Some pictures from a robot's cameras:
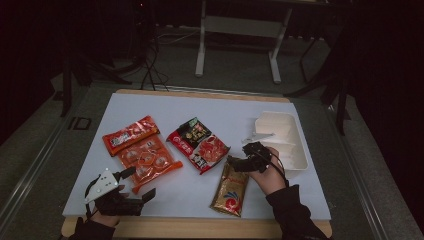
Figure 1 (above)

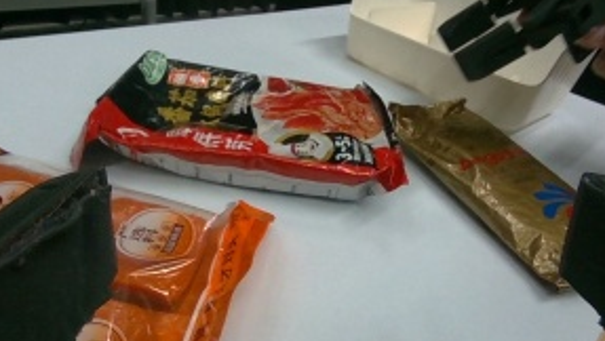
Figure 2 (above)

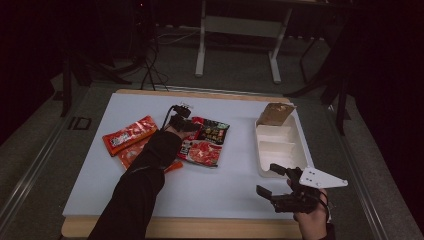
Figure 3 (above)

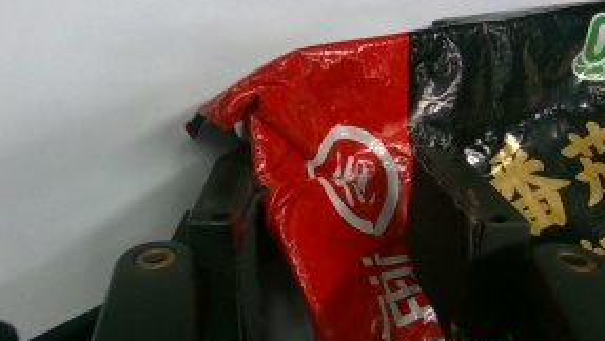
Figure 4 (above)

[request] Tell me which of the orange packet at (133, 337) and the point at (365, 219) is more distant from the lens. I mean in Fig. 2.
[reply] The point at (365, 219).
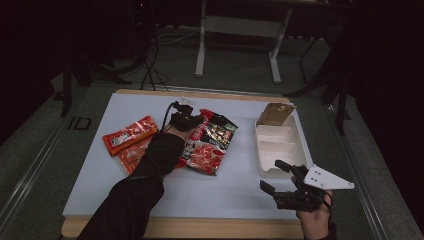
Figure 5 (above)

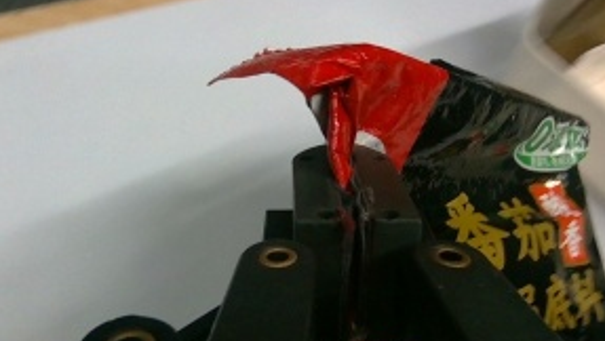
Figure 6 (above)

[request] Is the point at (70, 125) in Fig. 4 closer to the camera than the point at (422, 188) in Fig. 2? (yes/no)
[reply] Yes.
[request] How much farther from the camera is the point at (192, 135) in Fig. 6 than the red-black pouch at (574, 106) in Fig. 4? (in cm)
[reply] 11.7 cm.
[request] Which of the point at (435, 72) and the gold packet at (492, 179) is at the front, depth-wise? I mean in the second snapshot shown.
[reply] The gold packet at (492, 179).
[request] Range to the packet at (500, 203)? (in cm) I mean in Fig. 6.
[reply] 14.0 cm.
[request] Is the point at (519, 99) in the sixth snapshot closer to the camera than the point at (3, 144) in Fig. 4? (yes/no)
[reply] No.
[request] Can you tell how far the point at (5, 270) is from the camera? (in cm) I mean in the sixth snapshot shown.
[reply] 17.2 cm.
